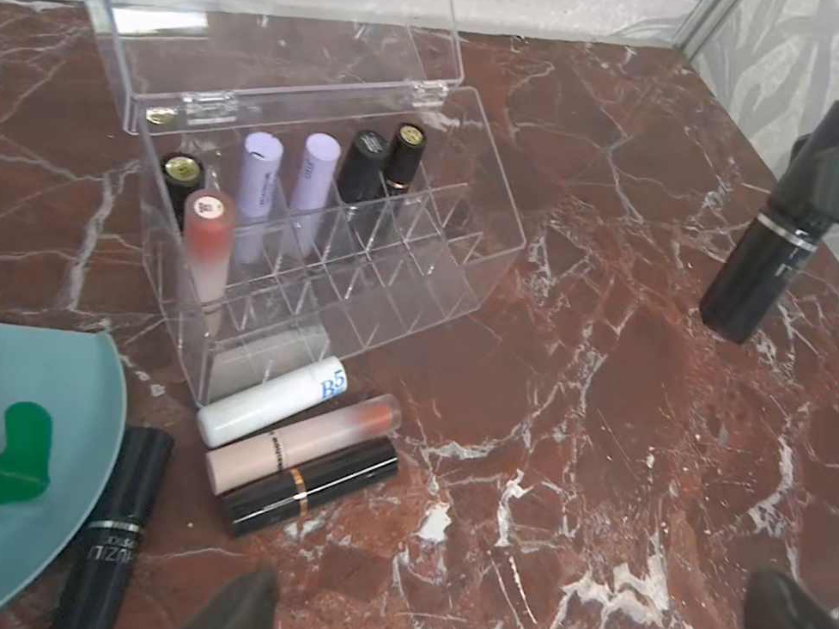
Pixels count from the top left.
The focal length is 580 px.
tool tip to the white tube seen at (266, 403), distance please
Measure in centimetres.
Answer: About 21.6 centimetres.
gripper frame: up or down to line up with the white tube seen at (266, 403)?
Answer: Down.
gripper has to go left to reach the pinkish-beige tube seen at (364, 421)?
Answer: Yes.
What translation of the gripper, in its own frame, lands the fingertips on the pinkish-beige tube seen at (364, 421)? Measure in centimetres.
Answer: Left: 7.3 centimetres, down: 10.9 centimetres and forward: 17.0 centimetres.
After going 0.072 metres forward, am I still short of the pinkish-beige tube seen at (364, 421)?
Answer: Yes.
